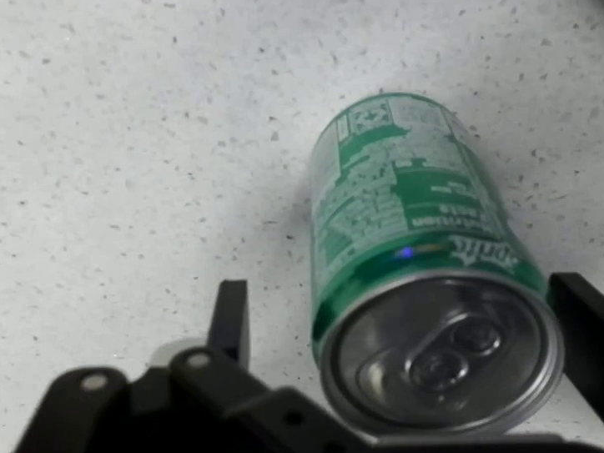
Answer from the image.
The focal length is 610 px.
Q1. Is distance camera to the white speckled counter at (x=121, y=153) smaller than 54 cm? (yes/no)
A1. Yes

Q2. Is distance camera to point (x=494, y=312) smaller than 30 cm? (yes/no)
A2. Yes

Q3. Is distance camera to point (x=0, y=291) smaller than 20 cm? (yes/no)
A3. No

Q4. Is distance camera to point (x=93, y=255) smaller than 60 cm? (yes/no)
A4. Yes

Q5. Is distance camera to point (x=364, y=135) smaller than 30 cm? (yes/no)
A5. Yes

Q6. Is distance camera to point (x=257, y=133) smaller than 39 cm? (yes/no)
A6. Yes

